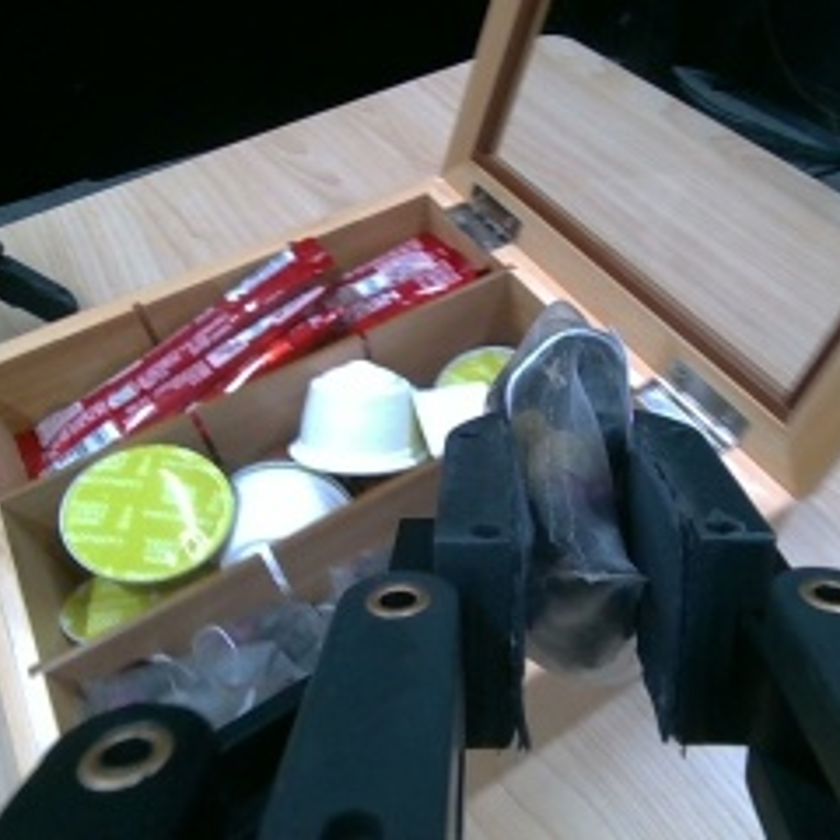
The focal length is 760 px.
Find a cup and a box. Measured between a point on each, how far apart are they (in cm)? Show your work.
Cup: pixel (358, 432), depth ≈ 27.3 cm
Box: pixel (785, 411), depth ≈ 24.4 cm
Difference across the image ≈ 14.3 cm
Depth difference = 27.3 − 24.4 = 2.9 cm
Distance = √(difference across the image² + depth difference²) = √(14.3² + 2.9²) = 14.6 cm
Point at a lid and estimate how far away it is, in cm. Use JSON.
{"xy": [152, 498], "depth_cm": 25.4}
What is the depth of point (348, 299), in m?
0.33
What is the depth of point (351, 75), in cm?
147.9
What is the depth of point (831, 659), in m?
0.06
